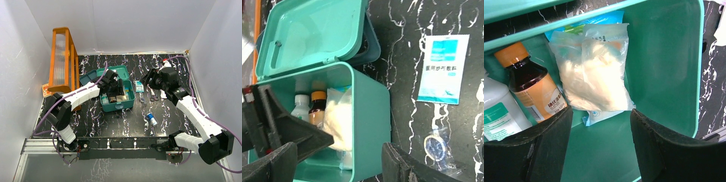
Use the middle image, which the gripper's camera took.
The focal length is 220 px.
[request] How much reach is still needed along the approach axis to get level with the kit at (369, 125)? Give it in meters. No need to be exact. Digits only.
[reply] 0.10
[request] What's the lateral misalignment of the kit at (369, 125) relative to the jaws? Give it in meters. No need to be exact.
[reply] 0.04 right
